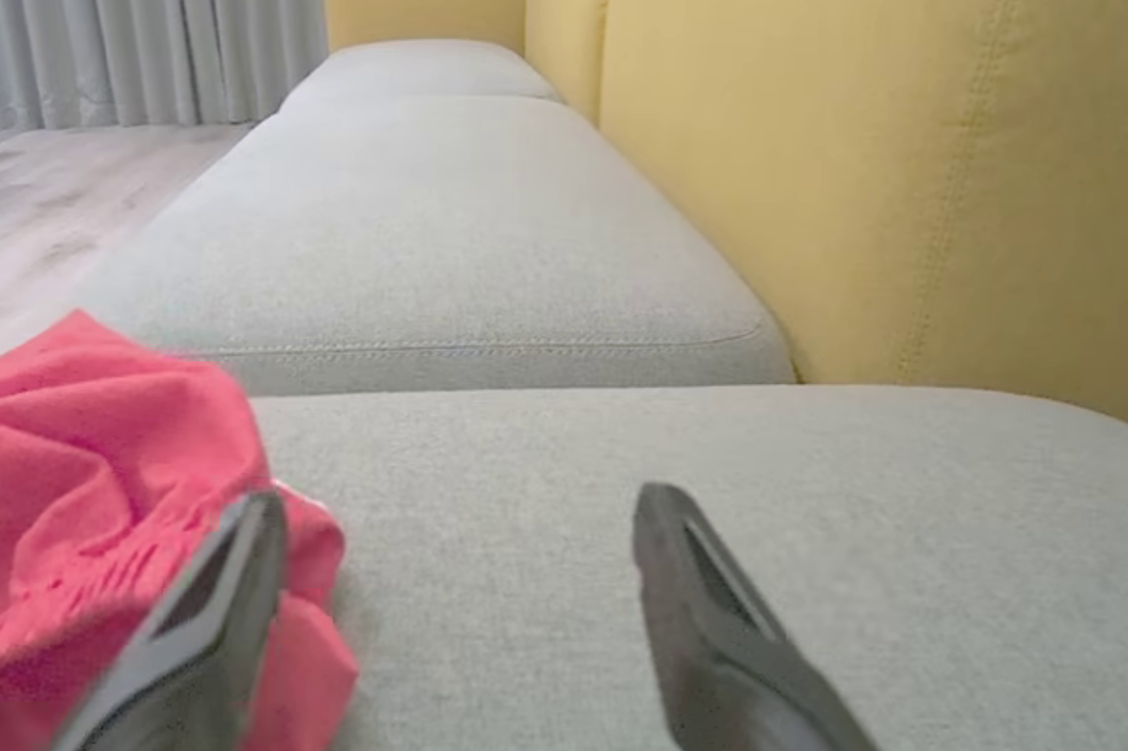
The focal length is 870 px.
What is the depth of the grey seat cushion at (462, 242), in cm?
74.4
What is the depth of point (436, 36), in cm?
259.4
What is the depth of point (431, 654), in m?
0.25
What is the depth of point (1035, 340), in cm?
52.9
